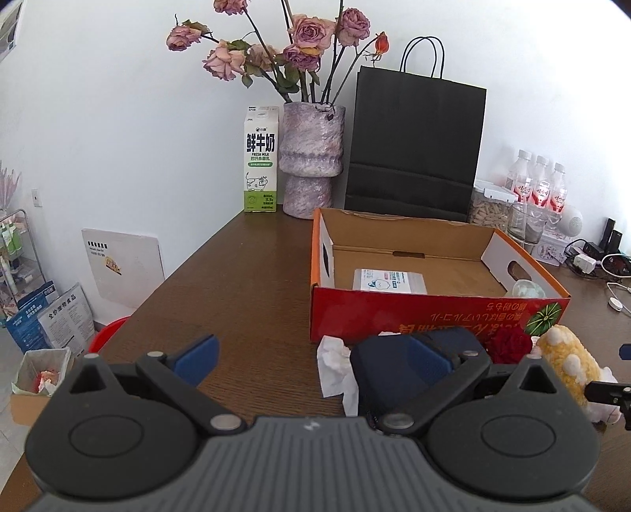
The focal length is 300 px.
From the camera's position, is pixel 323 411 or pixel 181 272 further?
pixel 181 272

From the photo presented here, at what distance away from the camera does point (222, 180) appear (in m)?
0.72

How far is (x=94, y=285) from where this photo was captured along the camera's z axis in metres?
1.03

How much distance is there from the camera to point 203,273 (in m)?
0.41

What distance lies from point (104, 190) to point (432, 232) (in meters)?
1.00

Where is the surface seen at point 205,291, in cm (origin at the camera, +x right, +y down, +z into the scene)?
(-13.9, 3.6, 36.5)

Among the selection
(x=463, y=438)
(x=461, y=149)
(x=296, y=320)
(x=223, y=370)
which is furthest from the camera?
(x=461, y=149)

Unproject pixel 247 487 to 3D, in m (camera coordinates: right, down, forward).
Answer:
(-0.011, 0.039, 0.040)

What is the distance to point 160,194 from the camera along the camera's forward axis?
0.78 meters

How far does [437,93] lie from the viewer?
45.4 cm

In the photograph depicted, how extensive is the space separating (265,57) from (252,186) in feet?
0.92

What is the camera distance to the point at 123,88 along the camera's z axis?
633mm

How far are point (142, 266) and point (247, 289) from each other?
2.424 ft

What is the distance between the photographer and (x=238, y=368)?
260mm

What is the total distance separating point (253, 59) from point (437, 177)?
1.434 feet

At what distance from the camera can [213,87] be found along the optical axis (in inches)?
24.19

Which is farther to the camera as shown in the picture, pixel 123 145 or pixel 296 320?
pixel 123 145

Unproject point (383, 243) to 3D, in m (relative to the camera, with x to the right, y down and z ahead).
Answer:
(0.117, -0.034, 0.483)

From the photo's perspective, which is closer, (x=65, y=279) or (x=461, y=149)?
(x=461, y=149)

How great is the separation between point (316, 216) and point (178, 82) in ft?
1.92

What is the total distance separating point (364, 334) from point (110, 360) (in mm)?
267

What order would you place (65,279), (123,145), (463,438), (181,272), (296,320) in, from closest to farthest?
(463,438) < (296,320) < (181,272) < (123,145) < (65,279)

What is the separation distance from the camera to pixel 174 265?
888 millimetres
